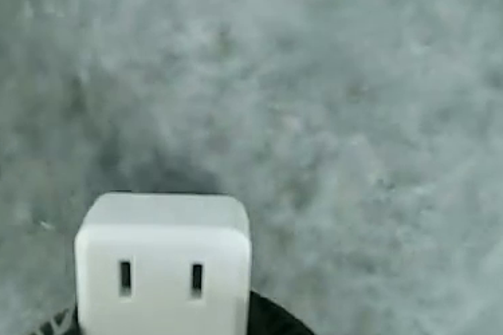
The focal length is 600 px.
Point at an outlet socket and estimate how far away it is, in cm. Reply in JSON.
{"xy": [162, 253], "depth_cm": 10.2}
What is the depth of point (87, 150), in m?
0.130
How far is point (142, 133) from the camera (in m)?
0.128
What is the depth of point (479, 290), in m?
0.137
